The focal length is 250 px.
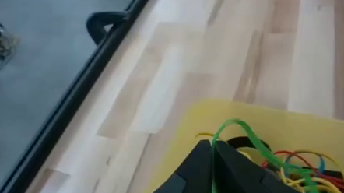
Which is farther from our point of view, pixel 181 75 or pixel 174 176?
pixel 181 75

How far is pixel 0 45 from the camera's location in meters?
2.55

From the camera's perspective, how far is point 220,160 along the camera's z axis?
8.4 cm

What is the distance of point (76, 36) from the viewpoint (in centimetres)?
222.8

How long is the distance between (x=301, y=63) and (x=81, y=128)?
0.28 metres

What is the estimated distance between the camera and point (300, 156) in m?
0.21

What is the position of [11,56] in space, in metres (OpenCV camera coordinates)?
(-1.451, -0.360, 2.387)

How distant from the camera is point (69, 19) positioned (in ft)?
8.09

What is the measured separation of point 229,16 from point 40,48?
2300 mm

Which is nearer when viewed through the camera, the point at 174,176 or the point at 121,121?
the point at 174,176

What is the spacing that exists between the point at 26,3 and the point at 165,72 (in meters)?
3.35

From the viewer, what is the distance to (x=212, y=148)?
9.5 cm

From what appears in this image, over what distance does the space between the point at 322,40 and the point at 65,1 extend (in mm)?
2919

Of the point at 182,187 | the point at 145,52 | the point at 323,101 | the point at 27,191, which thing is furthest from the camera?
the point at 145,52

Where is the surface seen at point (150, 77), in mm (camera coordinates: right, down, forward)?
(-29, -26, 353)

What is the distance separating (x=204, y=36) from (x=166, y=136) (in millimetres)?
166

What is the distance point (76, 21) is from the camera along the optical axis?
238.8 cm

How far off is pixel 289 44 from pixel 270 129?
0.12 metres

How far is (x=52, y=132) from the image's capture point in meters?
0.33

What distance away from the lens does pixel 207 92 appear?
0.998ft

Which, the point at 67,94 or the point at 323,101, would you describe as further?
the point at 67,94

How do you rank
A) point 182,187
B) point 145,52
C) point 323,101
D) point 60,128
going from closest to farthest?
point 182,187
point 323,101
point 60,128
point 145,52

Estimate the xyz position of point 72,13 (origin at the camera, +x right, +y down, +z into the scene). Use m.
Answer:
(-0.957, -0.809, 2.541)
